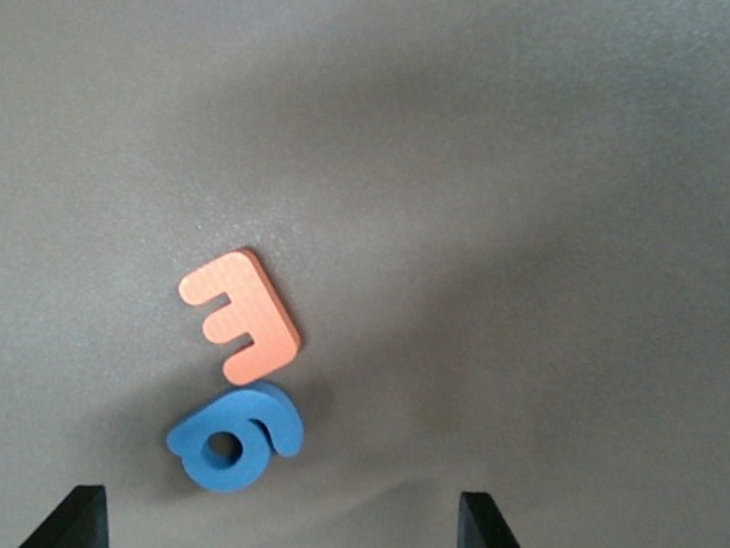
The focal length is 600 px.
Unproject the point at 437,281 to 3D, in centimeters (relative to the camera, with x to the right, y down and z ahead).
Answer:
(1.8, 0.2, 15.3)

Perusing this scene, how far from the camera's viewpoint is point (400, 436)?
159 millimetres

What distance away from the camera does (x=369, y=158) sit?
0.15 meters

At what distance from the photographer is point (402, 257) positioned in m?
0.15

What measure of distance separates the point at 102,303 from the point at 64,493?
58mm

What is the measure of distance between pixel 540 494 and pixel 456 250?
0.07 metres

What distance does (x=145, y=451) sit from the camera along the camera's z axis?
0.526ft

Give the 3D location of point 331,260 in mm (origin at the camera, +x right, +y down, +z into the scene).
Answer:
(-9, -3, 152)

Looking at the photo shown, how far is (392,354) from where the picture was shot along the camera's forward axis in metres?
0.16

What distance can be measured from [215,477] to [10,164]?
0.10m

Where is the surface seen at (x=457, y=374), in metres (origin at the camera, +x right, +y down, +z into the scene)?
(0.024, 0.026, 0.156)

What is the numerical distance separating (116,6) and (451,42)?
8.2 centimetres

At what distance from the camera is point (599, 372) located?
0.511ft

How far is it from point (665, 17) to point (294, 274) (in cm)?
10.5

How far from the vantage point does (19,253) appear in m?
0.15

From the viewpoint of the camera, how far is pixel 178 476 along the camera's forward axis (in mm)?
161

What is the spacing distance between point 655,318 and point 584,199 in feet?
0.12

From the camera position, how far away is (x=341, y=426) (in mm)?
159
